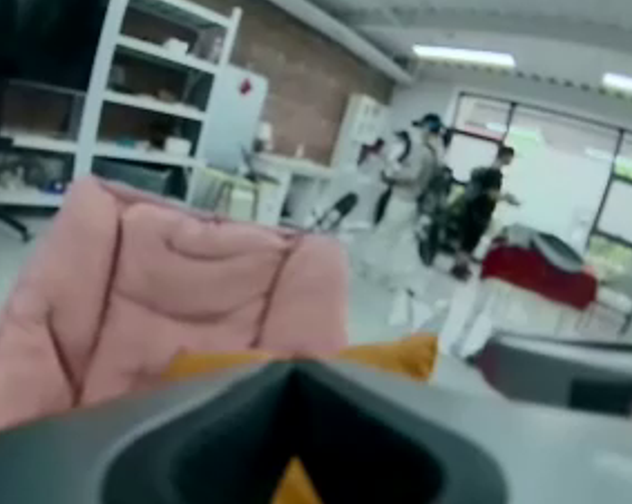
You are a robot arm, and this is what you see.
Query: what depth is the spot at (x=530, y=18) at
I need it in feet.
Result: 8.1
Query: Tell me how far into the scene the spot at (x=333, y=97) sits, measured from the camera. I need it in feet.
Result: 14.6
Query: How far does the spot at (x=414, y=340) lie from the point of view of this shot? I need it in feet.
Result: 1.3
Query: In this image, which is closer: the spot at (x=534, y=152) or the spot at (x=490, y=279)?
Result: spot at (x=490, y=279)
